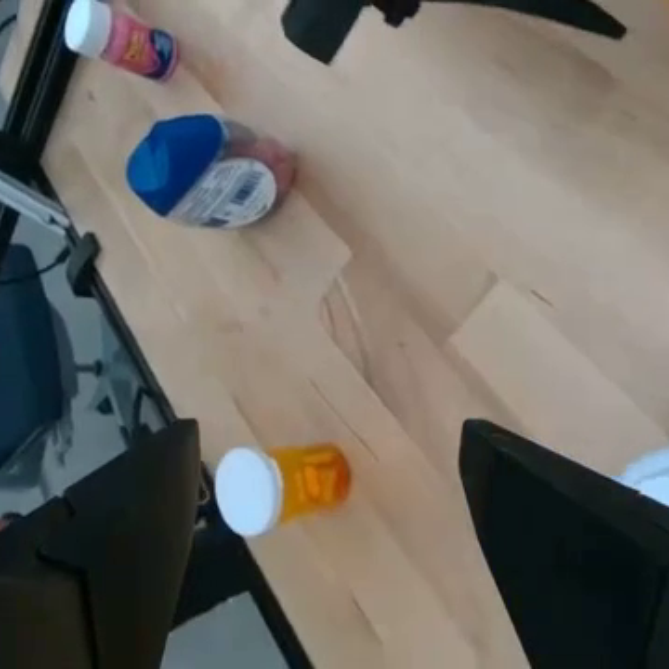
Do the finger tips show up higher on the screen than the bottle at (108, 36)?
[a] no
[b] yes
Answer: [a]
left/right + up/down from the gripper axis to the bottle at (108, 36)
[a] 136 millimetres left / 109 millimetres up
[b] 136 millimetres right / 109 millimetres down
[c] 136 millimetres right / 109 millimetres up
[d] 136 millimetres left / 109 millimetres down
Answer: [a]
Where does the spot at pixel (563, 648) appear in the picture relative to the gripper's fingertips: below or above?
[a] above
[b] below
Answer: [b]
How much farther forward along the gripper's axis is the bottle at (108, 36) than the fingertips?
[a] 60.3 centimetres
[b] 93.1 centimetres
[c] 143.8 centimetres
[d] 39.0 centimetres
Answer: [d]
